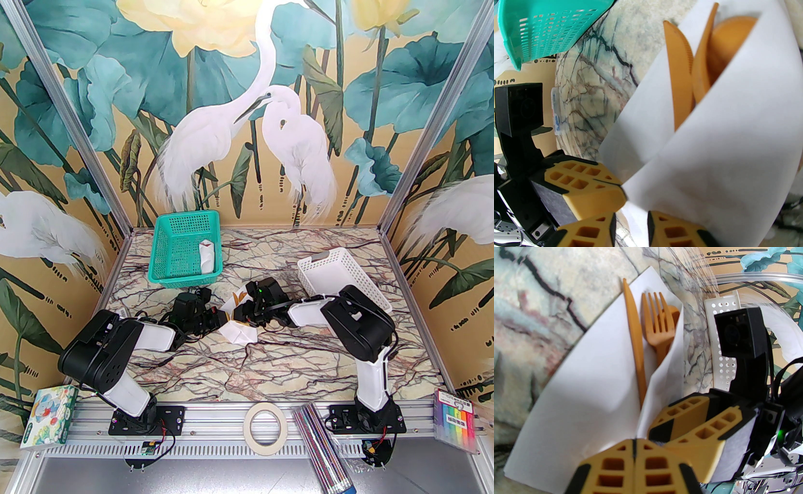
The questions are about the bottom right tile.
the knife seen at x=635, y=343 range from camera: 11 centimetres.
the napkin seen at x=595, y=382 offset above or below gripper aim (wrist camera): Up: 3 centimetres.
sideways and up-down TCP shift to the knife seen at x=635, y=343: Right: 1 centimetre, up: 4 centimetres.
